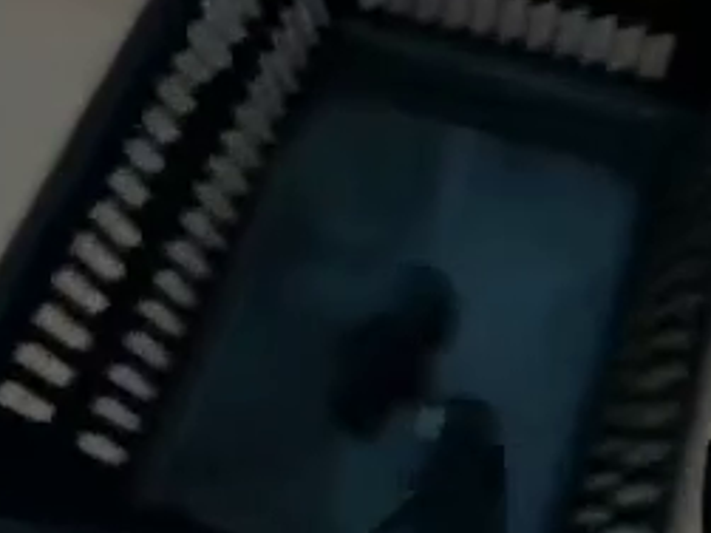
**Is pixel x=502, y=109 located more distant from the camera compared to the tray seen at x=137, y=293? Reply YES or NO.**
YES

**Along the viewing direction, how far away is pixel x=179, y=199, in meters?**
0.189

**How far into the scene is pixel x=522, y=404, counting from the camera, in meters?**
0.188

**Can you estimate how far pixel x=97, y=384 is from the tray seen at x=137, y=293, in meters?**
0.018

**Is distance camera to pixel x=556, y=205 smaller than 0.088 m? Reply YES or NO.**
NO

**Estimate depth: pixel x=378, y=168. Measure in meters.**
0.216

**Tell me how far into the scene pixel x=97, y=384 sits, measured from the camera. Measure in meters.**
0.175

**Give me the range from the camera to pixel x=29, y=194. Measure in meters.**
0.222

